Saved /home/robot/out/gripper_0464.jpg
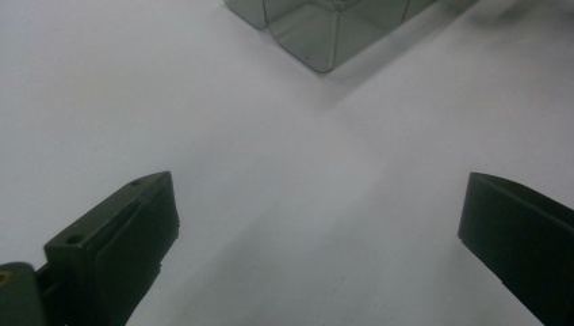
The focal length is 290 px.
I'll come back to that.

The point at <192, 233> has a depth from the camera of 13.4 centimeters.
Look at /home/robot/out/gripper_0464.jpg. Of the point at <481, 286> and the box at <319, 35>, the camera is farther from the box at <319, 35>.
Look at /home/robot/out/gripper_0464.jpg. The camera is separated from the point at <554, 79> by 16.5 centimeters.
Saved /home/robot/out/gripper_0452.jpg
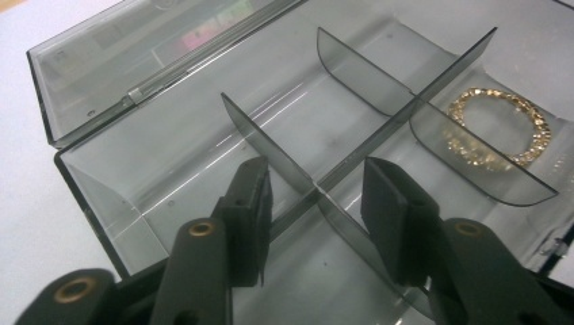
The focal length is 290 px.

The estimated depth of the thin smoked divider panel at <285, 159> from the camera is 11.8 centimeters.
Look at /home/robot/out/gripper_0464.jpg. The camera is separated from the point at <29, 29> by 22.5 centimeters.
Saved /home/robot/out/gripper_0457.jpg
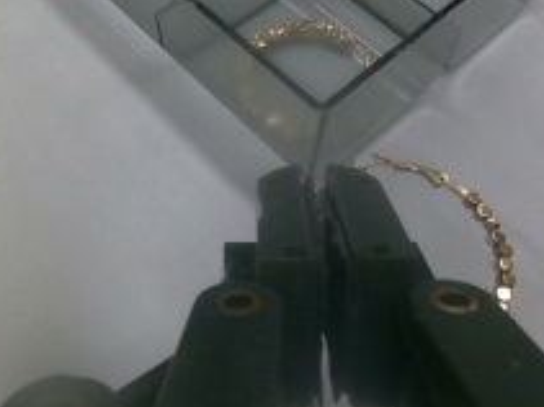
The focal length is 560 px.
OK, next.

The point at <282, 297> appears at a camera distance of 7.8 centimeters.
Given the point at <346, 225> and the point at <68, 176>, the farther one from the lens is the point at <68, 176>.
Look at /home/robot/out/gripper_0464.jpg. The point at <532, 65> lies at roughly 17.2 centimeters from the camera.
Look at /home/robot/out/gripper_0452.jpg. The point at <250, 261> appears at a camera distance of 7.3 centimeters.
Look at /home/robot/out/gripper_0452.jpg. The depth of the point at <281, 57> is 16.8 centimeters.
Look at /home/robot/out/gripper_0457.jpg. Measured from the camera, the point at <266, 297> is 7.2 centimeters away.
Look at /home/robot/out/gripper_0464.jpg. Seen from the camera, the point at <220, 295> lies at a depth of 12.0 centimeters.
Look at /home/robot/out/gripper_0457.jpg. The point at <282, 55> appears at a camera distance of 17.9 centimeters.
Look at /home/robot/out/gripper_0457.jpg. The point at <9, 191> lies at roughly 15.6 centimeters from the camera.
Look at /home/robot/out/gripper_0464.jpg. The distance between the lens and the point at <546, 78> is 16.7 centimeters.
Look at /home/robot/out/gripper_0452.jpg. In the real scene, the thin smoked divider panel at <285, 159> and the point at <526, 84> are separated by 13.7 centimeters, point to point.
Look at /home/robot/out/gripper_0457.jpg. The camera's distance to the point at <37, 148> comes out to 16.2 centimeters.
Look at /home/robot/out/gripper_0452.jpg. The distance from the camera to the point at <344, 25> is 17.8 centimeters.
